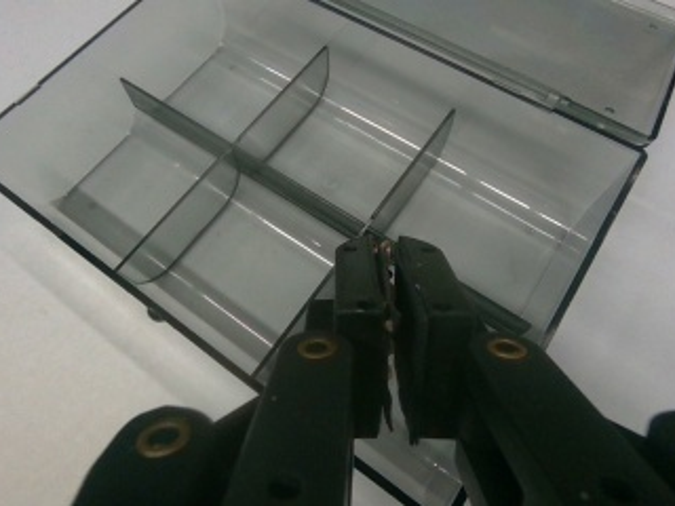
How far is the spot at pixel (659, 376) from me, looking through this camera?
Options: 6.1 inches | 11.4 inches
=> 6.1 inches
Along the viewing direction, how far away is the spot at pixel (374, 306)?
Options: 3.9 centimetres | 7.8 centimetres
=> 7.8 centimetres
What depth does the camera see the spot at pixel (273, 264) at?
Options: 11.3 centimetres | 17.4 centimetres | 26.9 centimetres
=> 17.4 centimetres
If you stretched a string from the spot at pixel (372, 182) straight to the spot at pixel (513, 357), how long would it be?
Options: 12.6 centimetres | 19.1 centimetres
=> 12.6 centimetres
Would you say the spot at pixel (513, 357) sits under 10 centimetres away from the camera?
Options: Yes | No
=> Yes
